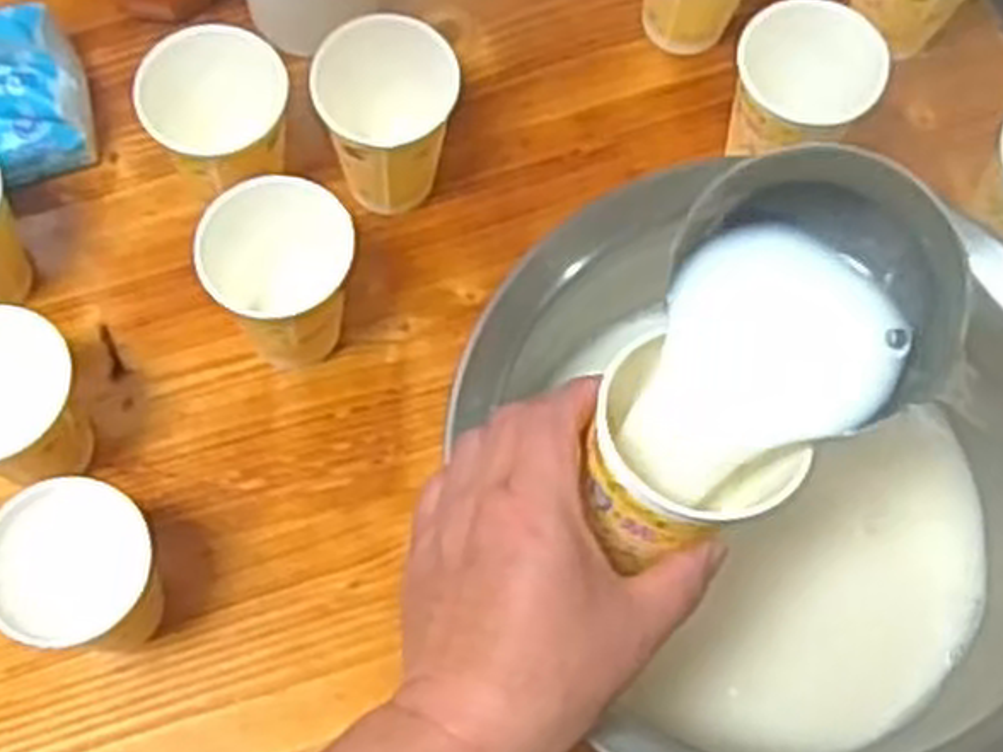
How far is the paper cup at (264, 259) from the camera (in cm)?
71.5
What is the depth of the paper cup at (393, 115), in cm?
75.1
